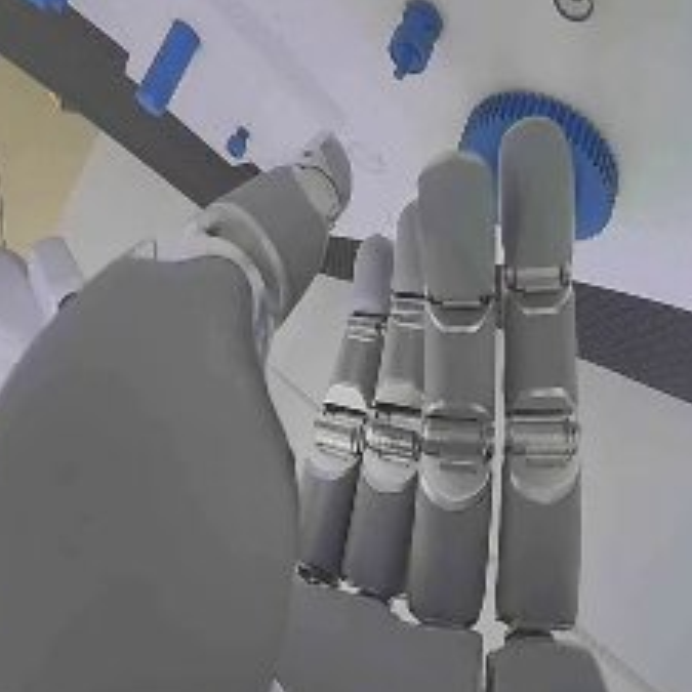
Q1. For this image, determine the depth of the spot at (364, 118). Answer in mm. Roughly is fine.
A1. 187 mm

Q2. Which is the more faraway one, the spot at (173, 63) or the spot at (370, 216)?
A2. The spot at (370, 216)

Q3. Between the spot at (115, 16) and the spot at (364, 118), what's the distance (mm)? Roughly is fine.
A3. 174 mm

